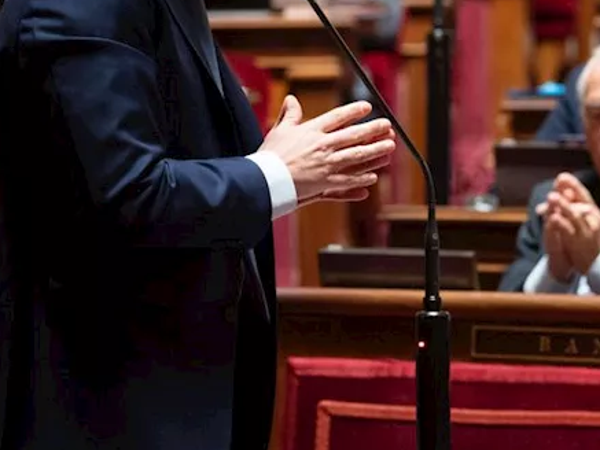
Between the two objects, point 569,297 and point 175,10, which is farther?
point 569,297

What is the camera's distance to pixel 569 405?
7.08m

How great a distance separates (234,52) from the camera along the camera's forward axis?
10678 millimetres

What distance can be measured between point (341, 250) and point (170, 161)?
3.16 m

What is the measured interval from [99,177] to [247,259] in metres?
0.32

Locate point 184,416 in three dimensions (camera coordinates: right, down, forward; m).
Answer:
(-0.11, 0.18, 4.71)

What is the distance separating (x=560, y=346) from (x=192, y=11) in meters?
2.31

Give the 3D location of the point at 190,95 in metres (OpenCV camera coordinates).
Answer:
(-0.11, -0.13, 4.86)

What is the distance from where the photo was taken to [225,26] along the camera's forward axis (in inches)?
418

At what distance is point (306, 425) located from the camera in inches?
287

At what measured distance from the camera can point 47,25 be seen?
4.68m

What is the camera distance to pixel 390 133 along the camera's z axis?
15.7ft

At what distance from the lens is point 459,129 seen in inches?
532

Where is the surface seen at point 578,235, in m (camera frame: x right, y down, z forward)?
(0.44, 0.02, 7.89)

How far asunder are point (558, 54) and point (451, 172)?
11.7ft

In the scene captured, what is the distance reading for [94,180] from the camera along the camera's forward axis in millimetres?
4586

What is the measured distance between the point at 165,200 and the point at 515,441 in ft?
8.43

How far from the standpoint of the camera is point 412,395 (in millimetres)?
7220

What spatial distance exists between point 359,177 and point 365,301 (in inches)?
94.9
